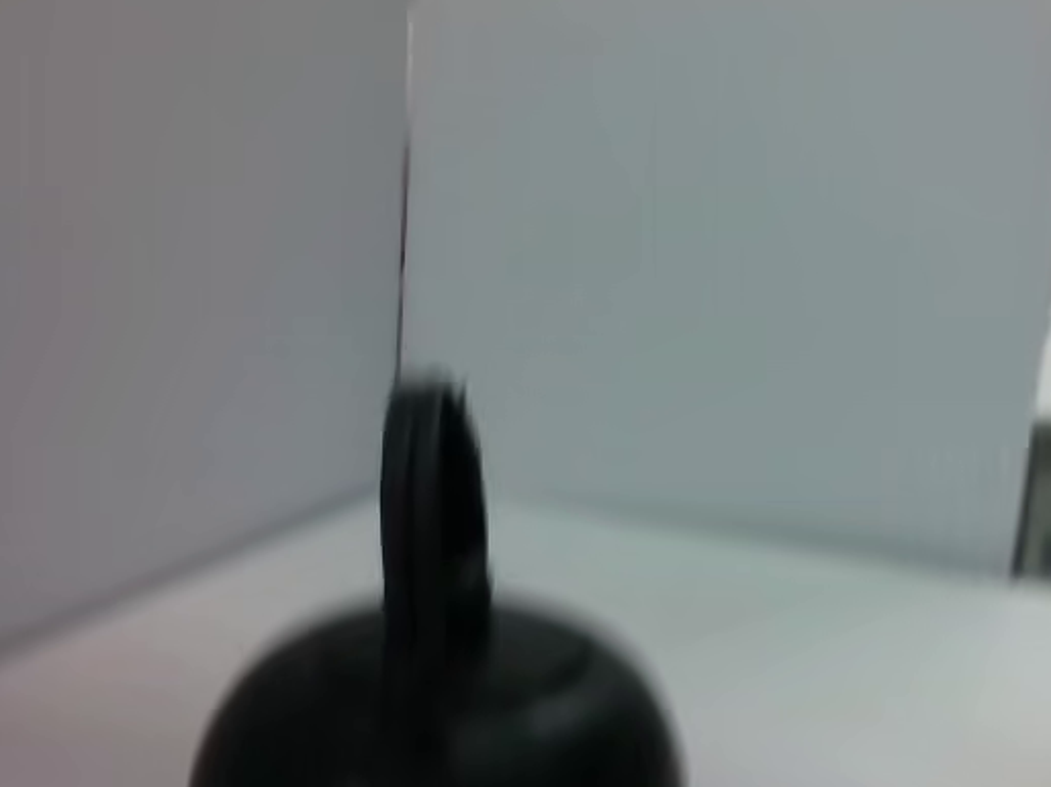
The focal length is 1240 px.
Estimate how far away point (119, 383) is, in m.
0.573
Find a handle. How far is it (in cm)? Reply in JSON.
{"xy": [434, 501], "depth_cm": 30.1}
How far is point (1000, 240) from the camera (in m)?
0.694
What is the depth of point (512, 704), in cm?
30.9
